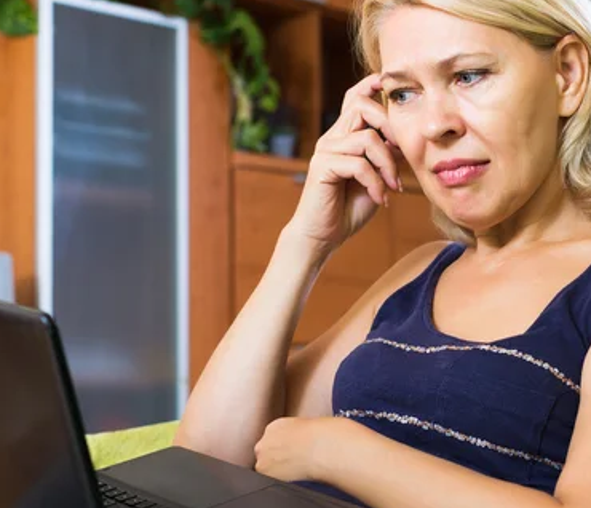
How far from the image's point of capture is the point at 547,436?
1.04m

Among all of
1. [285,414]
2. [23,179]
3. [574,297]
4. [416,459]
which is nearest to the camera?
[416,459]

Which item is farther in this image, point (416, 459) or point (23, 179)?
point (23, 179)

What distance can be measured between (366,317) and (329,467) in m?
0.41

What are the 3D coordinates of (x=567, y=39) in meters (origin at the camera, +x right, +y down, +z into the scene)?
(0.29, -0.23, 1.26)

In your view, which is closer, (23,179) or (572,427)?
(572,427)

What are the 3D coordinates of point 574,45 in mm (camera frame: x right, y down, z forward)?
(300, -224, 1269)

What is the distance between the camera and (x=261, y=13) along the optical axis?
345 centimetres

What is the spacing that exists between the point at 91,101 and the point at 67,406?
7.79ft

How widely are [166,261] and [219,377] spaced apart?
1714 millimetres

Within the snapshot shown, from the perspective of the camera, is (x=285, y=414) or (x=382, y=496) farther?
(x=285, y=414)

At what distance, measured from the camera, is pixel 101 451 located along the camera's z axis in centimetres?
144

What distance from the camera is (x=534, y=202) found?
129 cm

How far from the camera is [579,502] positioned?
86cm

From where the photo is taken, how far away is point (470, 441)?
107 centimetres

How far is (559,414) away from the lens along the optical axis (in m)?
1.04

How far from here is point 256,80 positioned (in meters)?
3.13

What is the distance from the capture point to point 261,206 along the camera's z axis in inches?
125

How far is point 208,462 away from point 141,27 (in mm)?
2058

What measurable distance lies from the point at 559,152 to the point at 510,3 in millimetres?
176

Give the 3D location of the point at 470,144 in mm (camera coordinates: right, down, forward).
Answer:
(182, -114, 1224)

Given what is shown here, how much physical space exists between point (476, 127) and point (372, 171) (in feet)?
0.70

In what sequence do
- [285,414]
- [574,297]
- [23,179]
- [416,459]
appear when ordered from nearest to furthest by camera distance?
[416,459], [574,297], [285,414], [23,179]
